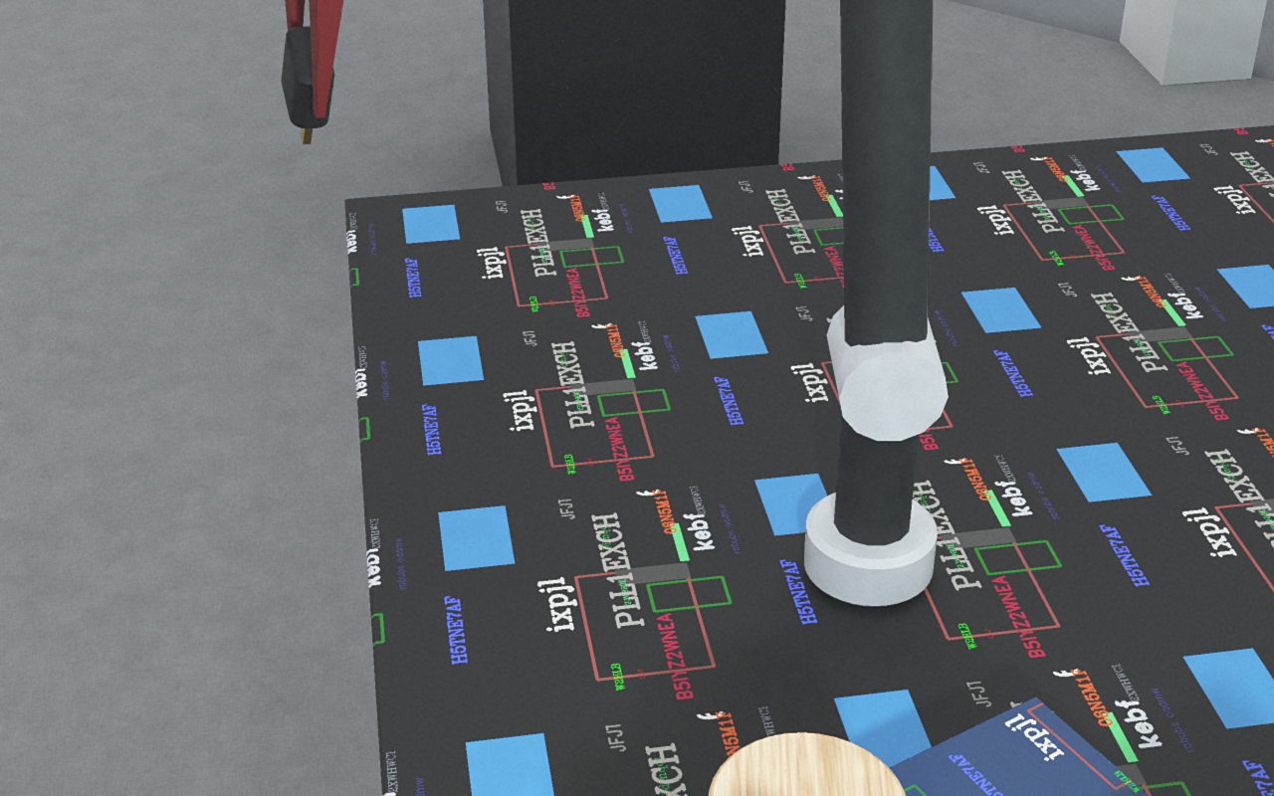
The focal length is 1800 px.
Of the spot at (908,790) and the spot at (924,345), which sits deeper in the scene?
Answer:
The spot at (924,345).
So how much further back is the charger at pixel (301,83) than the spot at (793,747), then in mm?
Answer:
123 mm.
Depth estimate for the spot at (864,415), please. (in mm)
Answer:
958 mm.
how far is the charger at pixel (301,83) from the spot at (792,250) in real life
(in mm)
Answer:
589 mm.
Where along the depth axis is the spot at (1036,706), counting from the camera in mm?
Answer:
870 mm.
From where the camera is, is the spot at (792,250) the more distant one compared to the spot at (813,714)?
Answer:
Yes.
